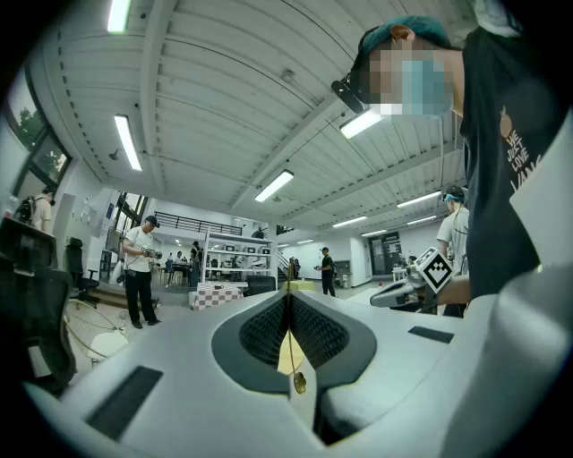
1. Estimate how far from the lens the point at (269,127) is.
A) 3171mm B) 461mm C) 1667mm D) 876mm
C)
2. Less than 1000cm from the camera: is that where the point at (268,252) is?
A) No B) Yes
B)
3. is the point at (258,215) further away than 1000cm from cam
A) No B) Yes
A)
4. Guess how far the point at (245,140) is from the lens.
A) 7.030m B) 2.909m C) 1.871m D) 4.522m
C)
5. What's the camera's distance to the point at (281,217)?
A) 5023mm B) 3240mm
A)
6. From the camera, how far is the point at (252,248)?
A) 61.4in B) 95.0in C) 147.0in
C)
